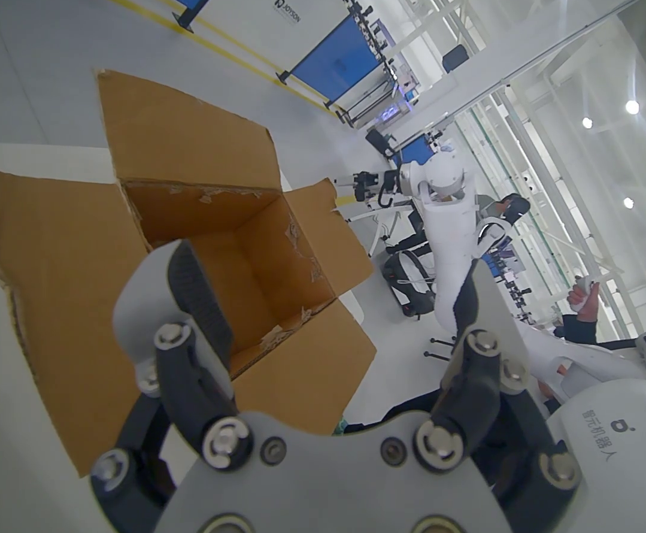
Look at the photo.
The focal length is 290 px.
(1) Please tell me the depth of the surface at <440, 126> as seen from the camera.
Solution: Approximately 6059 millimeters.
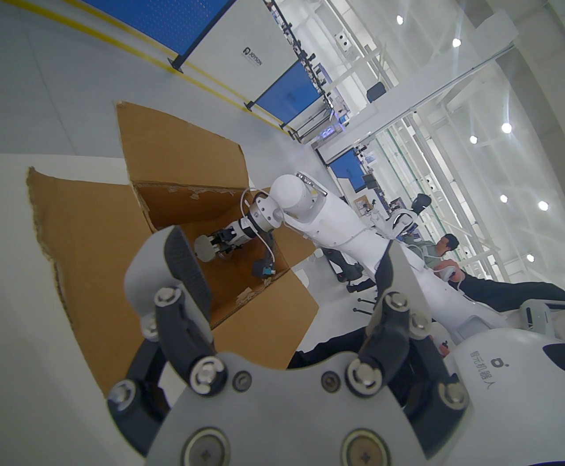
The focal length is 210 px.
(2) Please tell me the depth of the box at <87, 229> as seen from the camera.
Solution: Approximately 221 millimeters.
